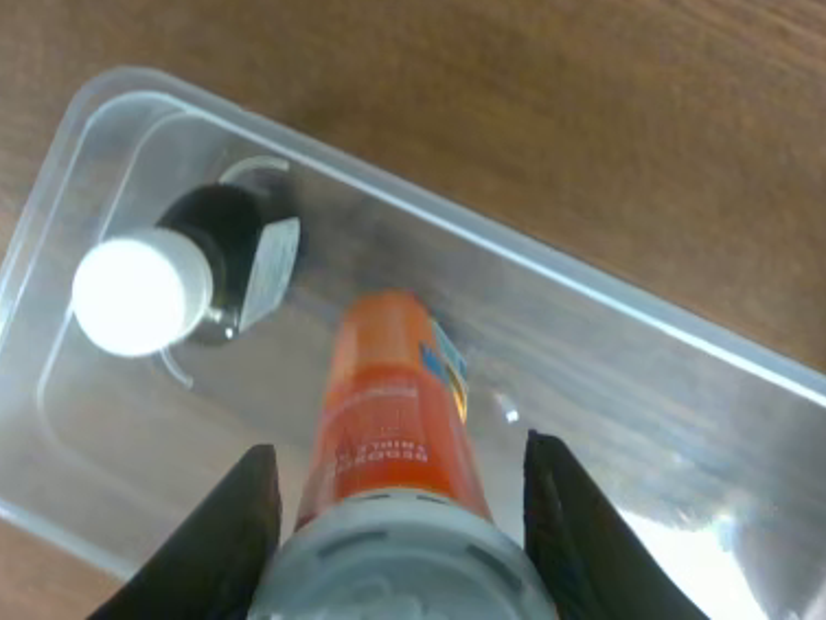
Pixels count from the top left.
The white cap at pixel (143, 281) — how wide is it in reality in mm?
Around 34mm across.
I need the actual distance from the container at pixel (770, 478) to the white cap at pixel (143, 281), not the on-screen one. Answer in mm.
It's about 252mm.
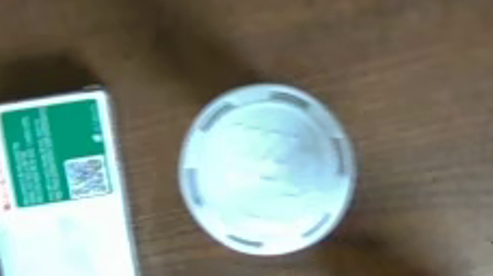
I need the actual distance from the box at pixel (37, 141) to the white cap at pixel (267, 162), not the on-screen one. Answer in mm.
It's about 133mm.
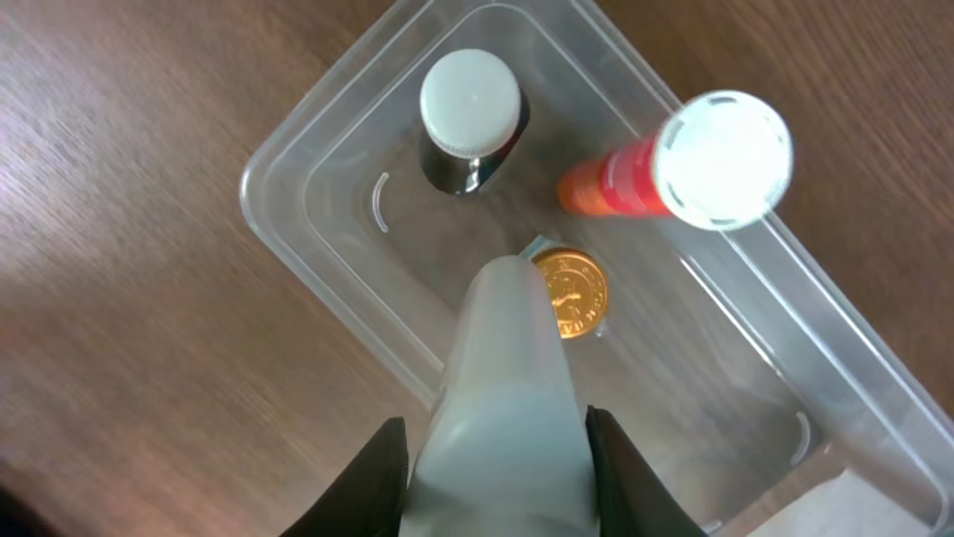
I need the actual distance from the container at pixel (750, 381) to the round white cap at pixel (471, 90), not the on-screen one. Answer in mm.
It's about 238mm.
